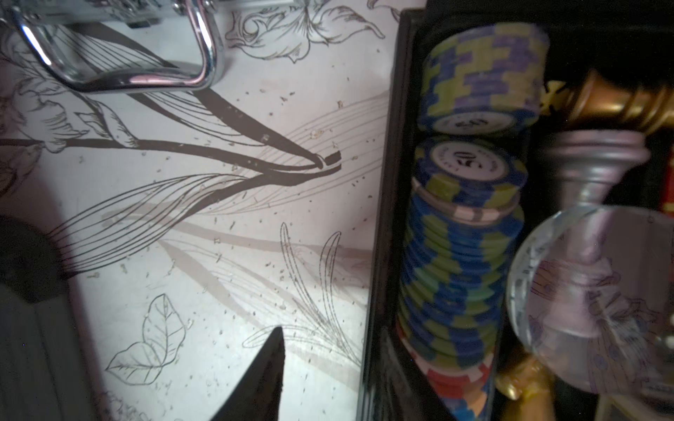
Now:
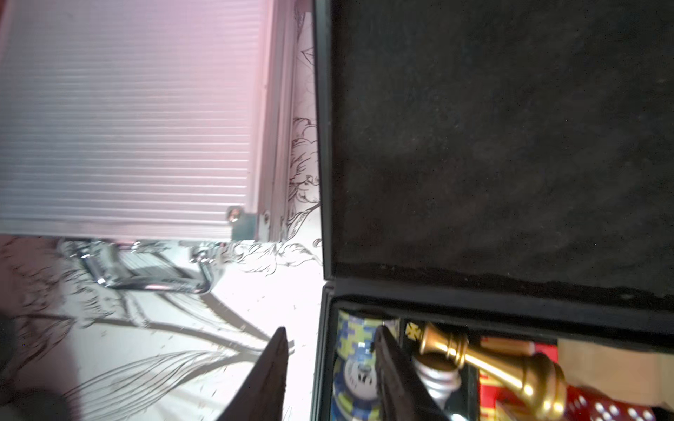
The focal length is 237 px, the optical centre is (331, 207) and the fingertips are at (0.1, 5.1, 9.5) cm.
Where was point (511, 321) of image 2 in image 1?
out of view
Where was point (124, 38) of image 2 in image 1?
out of view
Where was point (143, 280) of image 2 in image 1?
[116, 72]
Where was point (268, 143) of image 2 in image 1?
out of view
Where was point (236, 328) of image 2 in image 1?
[254, 142]
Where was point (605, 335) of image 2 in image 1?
out of view
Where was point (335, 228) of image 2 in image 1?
out of view
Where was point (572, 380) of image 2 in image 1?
out of view
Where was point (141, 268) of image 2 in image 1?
[114, 67]
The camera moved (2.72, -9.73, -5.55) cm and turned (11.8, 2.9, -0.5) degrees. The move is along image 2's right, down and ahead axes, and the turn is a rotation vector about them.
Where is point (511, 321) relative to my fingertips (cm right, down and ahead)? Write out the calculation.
In image 1: out of view, so can't triangulate
Depth by eye ≈ 14.5 cm
Right of the camera ≈ 11.1 cm
Down from the camera ≈ 6.6 cm
From the fingertips = (right, down, depth) - fingertips = (11.1, 6.6, 14.5) - (0.1, 5.1, 9.5) = (11.0, 1.5, 5.0) cm
Would closing now pinch that exact spot? no
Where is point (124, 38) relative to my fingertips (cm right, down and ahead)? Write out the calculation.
In image 1: out of view, so can't triangulate
Depth by eye ≈ 16.0 cm
Right of the camera ≈ -14.1 cm
Down from the camera ≈ -10.7 cm
From the fingertips = (right, down, depth) - fingertips = (-14.1, -10.7, 16.0) - (0.1, 5.1, 9.5) = (-14.2, -15.8, 6.5) cm
Would closing now pinch that exact spot? no
